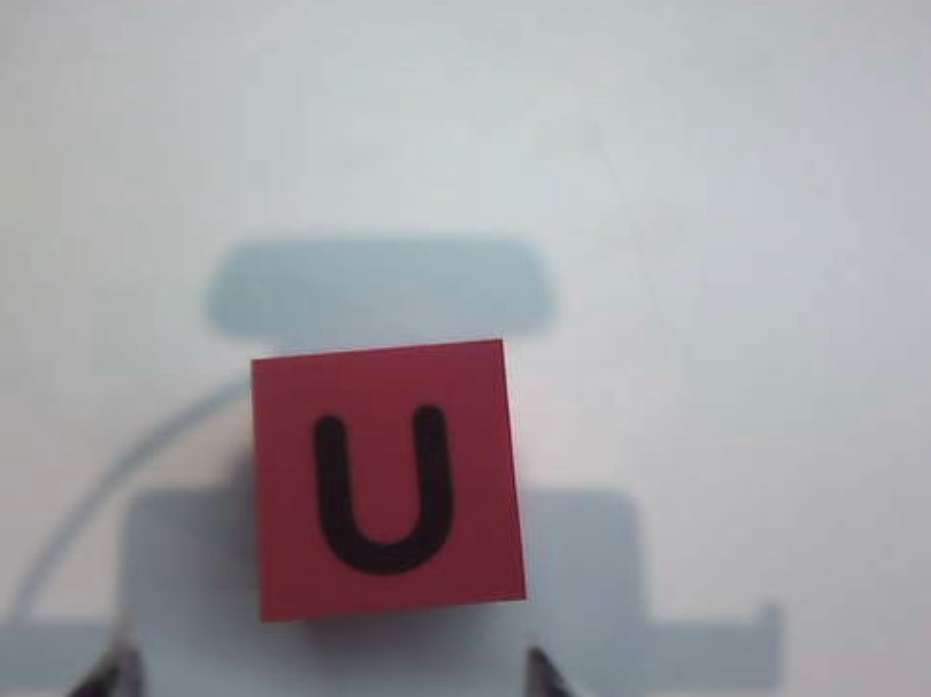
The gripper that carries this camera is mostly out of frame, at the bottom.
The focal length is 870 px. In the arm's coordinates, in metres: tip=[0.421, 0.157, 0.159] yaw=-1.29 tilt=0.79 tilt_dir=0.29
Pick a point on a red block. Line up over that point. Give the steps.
Red block: pixel (384, 461)
Spot straight below the gripper: (369, 610)
Offset right in the image ≈ 0.002 m
Offset up in the image ≈ 0.029 m
Image right, in the arm's axes = (cos(yaw), sin(yaw)) = (cos(-1.29), sin(-1.29)) = (0.277, -0.961)
Image up, in the arm's axes = (-sin(yaw), cos(yaw)) = (0.961, 0.277)
Move = offset right · image right + offset up · image up = 0.002 · (0.277, -0.961) + 0.029 · (0.961, 0.277) = (0.028, 0.006) m
Target = tip + move = (0.421, 0.157) + (0.028, 0.006) = (0.449, 0.163) m
Distance to move = √(0.028² + 0.006²) = 0.029 m
Lined up already (within 0.02 m)? 0.029 ≥ 0.02, so no
